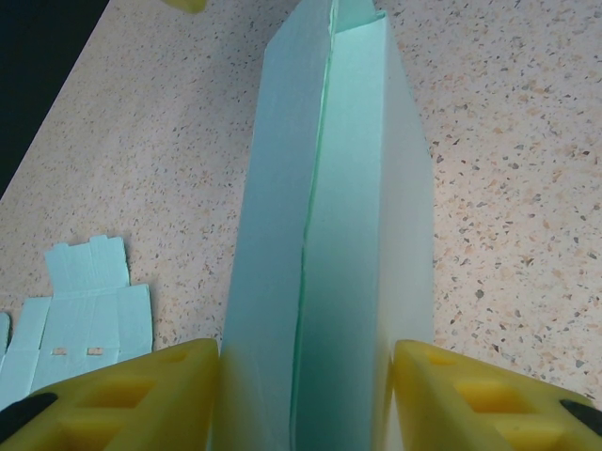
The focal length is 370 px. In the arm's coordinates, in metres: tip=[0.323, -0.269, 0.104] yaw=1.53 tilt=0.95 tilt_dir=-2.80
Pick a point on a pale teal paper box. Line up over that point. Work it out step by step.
Pale teal paper box: pixel (333, 272)
Spot straight below the gripper: (305, 359)
Error right in the picture ≈ 0.012 m
Error up in the picture ≈ 0.020 m
Picture right, in the arm's axes = (cos(yaw), sin(yaw)) = (cos(1.53), sin(1.53)) = (0.041, 0.999)
Picture up, in the arm's axes = (-sin(yaw), cos(yaw)) = (-0.999, 0.041)
Move = error right × picture right + error up × picture up = 0.012 × (0.041, 0.999) + 0.020 × (-0.999, 0.041) = (-0.019, 0.013) m
New position = tip + move = (0.323, -0.269) + (-0.019, 0.013) = (0.304, -0.256) m
Distance to move = √((-0.019)² + 0.013²) = 0.023 m
Lined up already (within 0.02 m)? 0.023 ≥ 0.02, so no
